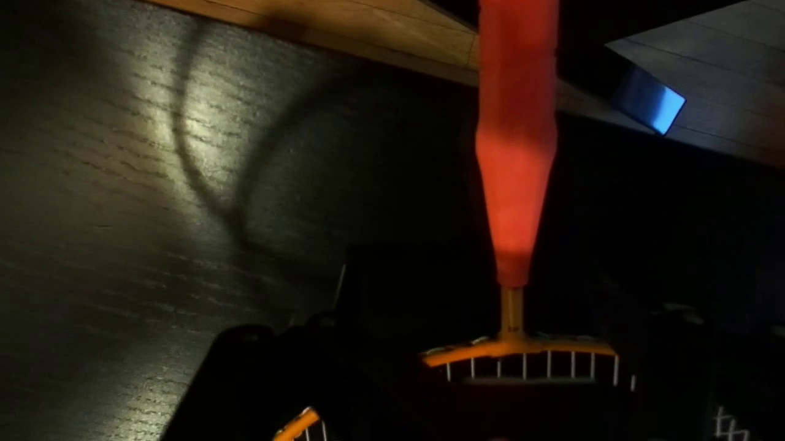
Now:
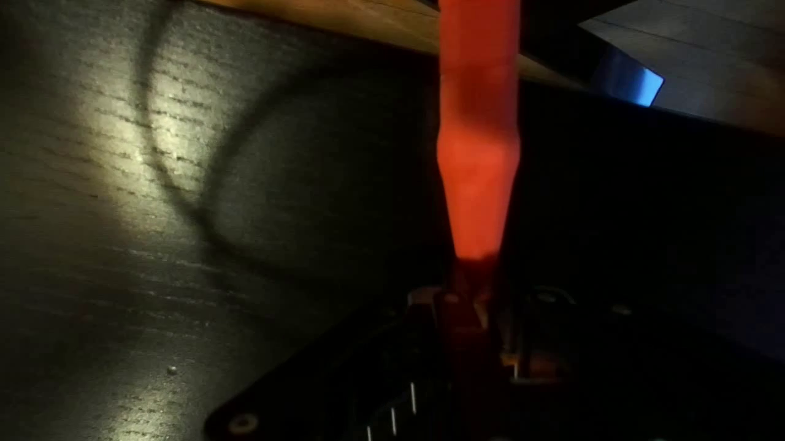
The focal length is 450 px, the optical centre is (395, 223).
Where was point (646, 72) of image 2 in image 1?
[668, 92]
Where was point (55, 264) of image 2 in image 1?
[126, 270]
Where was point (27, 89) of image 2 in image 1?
[114, 110]
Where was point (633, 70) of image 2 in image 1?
[652, 88]
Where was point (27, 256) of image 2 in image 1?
[102, 262]
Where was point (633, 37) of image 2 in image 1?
[656, 55]
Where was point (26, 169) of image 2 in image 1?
[108, 182]
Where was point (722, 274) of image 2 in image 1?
[751, 306]
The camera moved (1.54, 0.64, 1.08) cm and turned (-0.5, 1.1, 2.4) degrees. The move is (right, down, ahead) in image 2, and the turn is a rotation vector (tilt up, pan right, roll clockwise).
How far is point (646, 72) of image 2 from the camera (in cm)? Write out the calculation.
In image 1: (668, 92)
Lens distortion: small
Corrected for the turn = (668, 92) rotated by (0.5, -1.1, -2.4) degrees = (651, 78)
Shift in y = 78 − 72 = 6 px, too small to triangulate
Estimated depth ≈ 80.4 cm
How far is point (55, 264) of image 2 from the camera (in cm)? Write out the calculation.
In image 1: (126, 270)
Lens distortion: small
Corrected for the turn = (126, 270) rotated by (0.5, -1.1, -2.4) degrees = (117, 278)
Shift in x = 117 − 55 = 62 px
Pixels from centre = 117 − 395 = -278 px
Depth = (focal length × move right − pixels from centre × move ahead) ÷ shift = (450 × 1.54 − (-278) × 1.08) ÷ 62 = (693 − (-300.24)) ÷ 62 = 993.24 ÷ 62 = 16.0 cm
